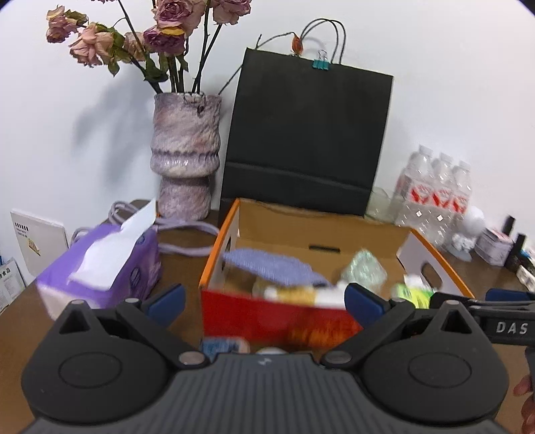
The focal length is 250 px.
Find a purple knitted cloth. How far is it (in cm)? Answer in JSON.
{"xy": [283, 270], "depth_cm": 24.8}
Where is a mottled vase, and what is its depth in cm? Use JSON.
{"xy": [184, 147], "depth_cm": 38.4}
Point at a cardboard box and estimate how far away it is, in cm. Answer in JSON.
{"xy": [326, 240], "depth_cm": 43.0}
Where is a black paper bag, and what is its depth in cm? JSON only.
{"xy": [307, 130], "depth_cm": 38.0}
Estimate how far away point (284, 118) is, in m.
0.376
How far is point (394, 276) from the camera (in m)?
0.388
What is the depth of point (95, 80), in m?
0.447
